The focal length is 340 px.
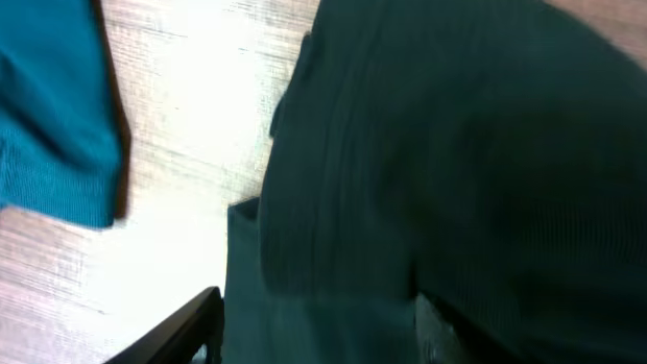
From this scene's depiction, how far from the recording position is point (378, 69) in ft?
0.415

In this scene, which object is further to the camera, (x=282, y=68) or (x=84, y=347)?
(x=84, y=347)

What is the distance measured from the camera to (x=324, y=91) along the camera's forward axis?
0.129 meters

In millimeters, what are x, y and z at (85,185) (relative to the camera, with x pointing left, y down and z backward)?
(98, 1, -138)

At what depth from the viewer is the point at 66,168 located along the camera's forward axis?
136 mm

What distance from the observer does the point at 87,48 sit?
0.131m

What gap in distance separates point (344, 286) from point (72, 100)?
132 millimetres

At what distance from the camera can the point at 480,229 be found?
132mm

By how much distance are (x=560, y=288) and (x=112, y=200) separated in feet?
0.604

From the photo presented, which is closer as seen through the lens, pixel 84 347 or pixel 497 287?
pixel 497 287

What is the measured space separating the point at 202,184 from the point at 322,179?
0.169ft

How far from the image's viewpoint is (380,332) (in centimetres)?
14.2

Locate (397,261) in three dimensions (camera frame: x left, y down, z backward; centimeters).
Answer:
(-2.9, 3.2, -13.5)

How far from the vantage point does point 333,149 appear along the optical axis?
131 mm

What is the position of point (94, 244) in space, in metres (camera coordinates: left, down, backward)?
(0.104, 0.029, -0.152)

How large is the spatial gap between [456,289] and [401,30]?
0.334 feet

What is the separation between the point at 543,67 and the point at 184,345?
0.463 ft

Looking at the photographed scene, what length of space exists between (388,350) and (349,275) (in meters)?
0.040

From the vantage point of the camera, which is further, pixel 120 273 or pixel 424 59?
pixel 120 273

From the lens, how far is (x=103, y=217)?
14.1 cm

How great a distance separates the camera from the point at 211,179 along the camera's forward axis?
14.2 cm
